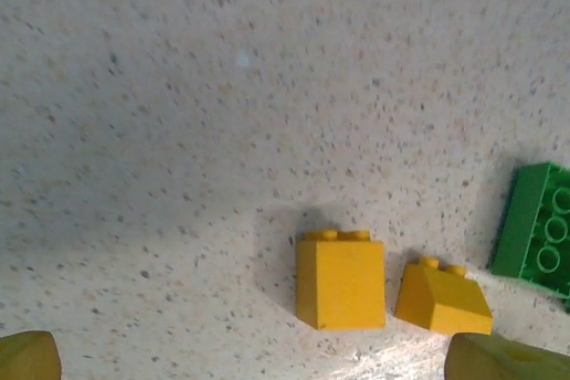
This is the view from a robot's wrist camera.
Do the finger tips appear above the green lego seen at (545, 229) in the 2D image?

no

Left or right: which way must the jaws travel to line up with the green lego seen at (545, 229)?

right

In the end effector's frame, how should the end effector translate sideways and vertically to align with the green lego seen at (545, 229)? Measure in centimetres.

right: 15, then down: 4

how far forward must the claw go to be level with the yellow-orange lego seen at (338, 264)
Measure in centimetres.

9

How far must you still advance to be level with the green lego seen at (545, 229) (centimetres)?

12

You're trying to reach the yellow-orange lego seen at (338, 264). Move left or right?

right

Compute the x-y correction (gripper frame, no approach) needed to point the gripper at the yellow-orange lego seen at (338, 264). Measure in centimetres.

right: 4, then down: 4

